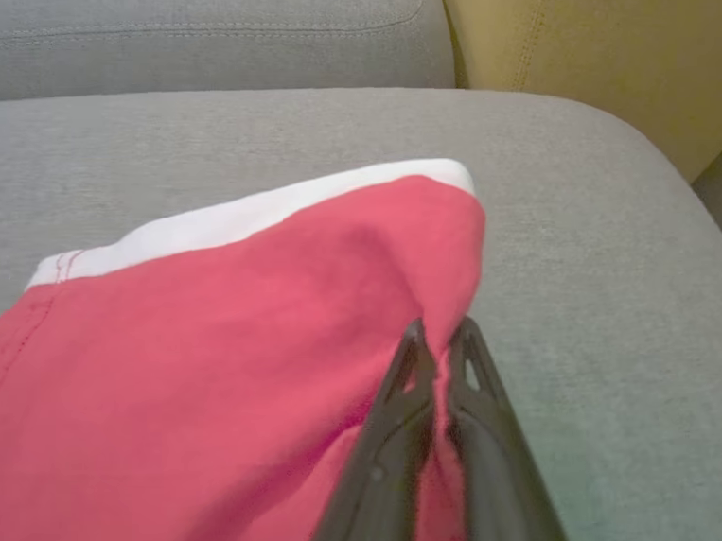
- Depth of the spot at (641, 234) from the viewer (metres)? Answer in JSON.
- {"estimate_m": 0.236}
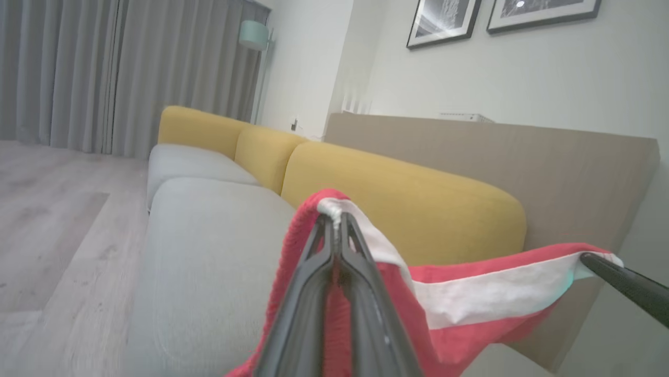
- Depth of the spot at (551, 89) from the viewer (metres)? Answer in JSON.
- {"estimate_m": 0.945}
